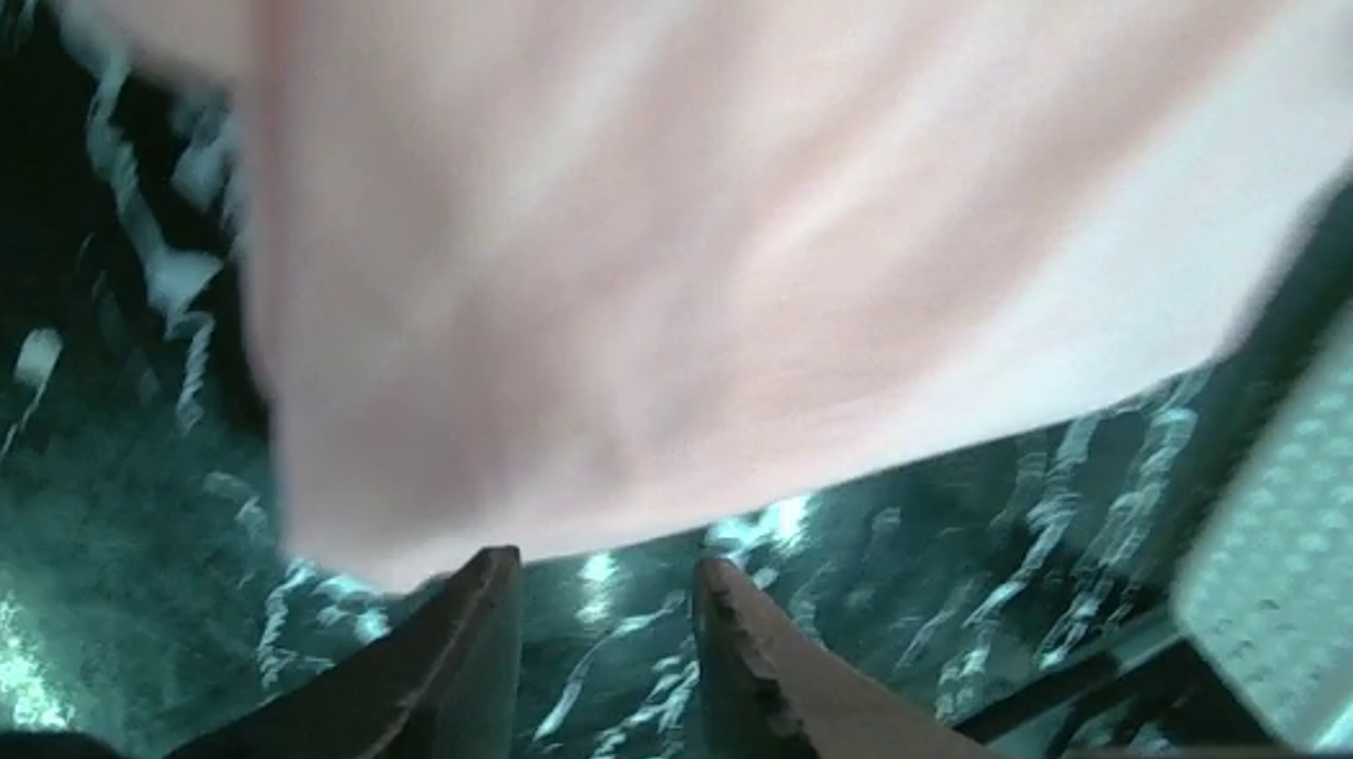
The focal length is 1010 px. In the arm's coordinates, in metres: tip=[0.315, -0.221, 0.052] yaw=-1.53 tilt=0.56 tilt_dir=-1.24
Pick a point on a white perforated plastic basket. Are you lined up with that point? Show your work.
White perforated plastic basket: pixel (1310, 577)
Going straight down, the gripper lands at: (561, 515)
Offset right in the picture ~ 0.285 m
Offset up in the picture ~ -0.154 m
Picture right, in the arm's axes = (cos(yaw), sin(yaw)) = (cos(-1.53), sin(-1.53)) = (0.041, -0.999)
Picture up, in the arm's axes = (-sin(yaw), cos(yaw)) = (0.999, 0.041)
Move = offset right * picture right + offset up * picture up = 0.285 * (0.041, -0.999) + (-0.154) * (0.999, 0.041) = (-0.142, -0.291) m
Goal = tip + move = (0.315, -0.221) + (-0.142, -0.291) = (0.173, -0.512) m
Length of the move = sqrt((-0.142)**2 + (-0.291)**2) = 0.324 m
Lined up (within 0.02 m)? 0.324 >= 0.02, so no
